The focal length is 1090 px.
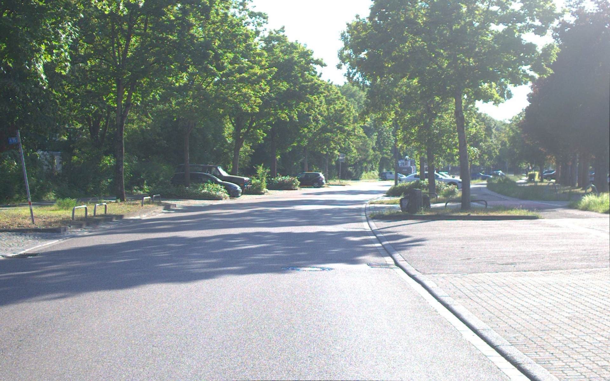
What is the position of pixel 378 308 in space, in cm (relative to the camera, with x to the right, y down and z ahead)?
(87, 139, 1241)

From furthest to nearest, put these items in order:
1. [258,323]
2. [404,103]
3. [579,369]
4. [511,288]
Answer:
[404,103] > [511,288] > [258,323] > [579,369]

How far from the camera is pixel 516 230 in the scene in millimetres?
26412

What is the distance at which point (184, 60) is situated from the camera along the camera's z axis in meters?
42.8

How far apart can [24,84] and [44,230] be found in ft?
34.7

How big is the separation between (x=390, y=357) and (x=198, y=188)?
5162cm

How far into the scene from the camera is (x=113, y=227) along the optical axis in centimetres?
3040

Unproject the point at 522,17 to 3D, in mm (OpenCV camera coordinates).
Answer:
(6874, -5268, 34097)

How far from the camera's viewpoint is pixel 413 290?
14.7m

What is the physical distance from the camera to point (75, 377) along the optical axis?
8.01 meters

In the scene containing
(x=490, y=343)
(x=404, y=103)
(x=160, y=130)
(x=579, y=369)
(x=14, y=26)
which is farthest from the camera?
(x=160, y=130)

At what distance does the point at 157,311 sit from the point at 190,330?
1577 mm

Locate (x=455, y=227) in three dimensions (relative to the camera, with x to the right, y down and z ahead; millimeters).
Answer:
(4120, 1085, 29331)

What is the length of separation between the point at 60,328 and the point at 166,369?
2.56 m

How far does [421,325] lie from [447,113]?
41.2 meters

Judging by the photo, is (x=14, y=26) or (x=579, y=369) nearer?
(x=579, y=369)

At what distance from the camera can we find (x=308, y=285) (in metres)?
15.1

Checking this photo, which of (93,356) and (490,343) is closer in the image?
(93,356)

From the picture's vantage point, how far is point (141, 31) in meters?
45.6

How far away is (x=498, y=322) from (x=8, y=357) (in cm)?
514

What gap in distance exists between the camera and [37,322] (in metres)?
11.0

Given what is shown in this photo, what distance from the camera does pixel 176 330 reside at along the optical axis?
10.5 m

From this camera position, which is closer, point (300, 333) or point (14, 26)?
point (300, 333)
